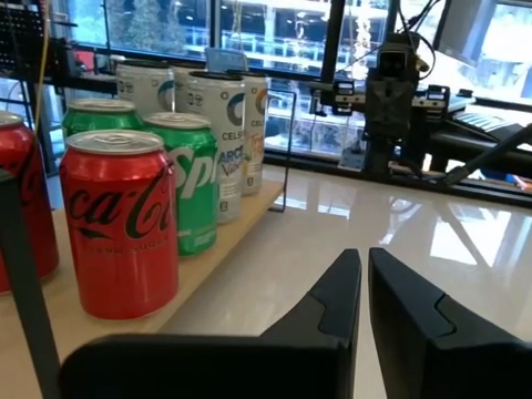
The red can near (115, 164) — how long is it in centimetres? Answer in a sentence.
It's 12.5 centimetres long.
Which is further off, the red can near (115, 164) or the green can near (96, 114)? Answer in a sentence.
The green can is deeper.
